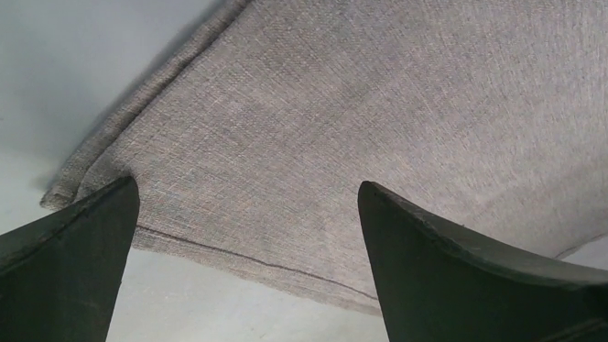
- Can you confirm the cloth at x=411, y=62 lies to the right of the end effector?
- Yes
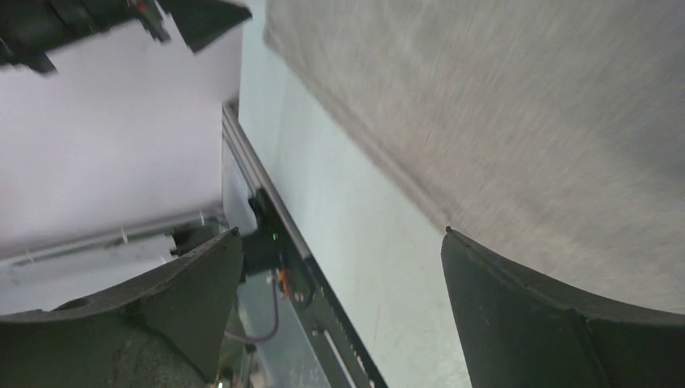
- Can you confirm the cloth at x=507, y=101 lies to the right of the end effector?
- Yes
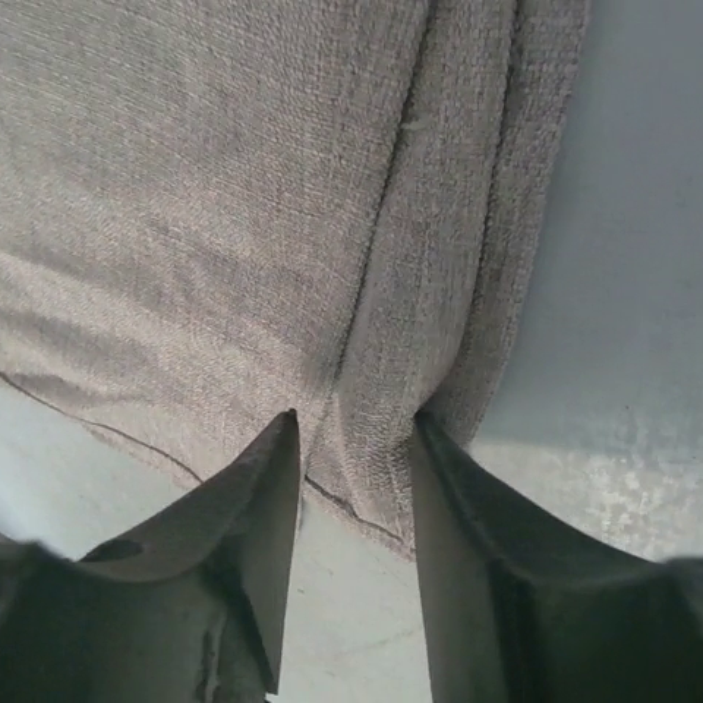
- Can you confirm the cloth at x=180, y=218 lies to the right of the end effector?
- No
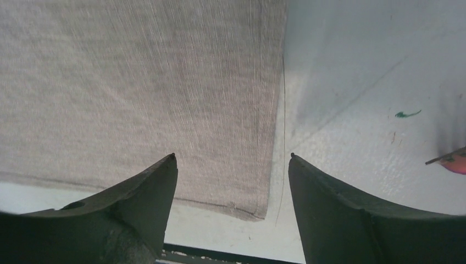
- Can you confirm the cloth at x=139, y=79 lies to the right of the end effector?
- No
